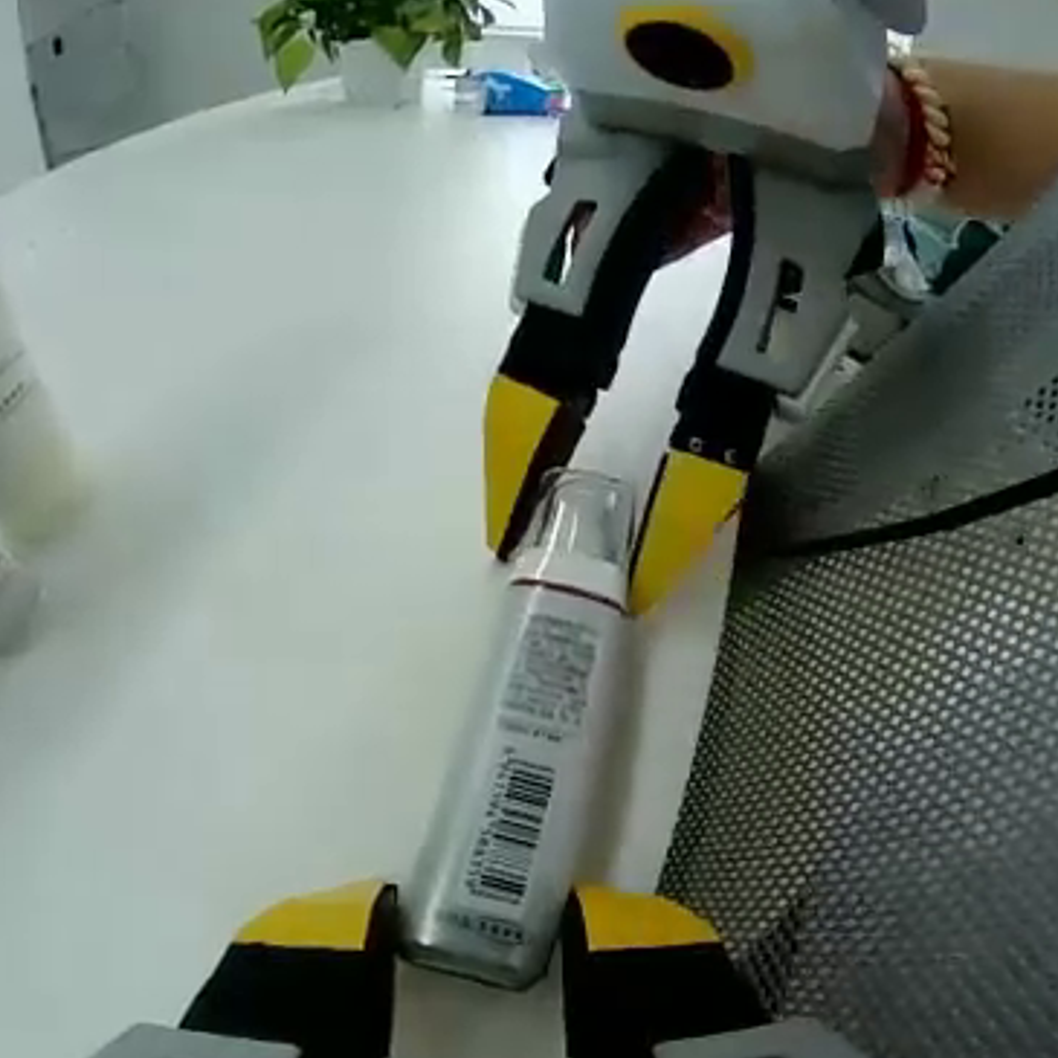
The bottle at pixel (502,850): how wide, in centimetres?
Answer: 2.8 centimetres
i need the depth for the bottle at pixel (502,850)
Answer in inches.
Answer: 4.1 inches
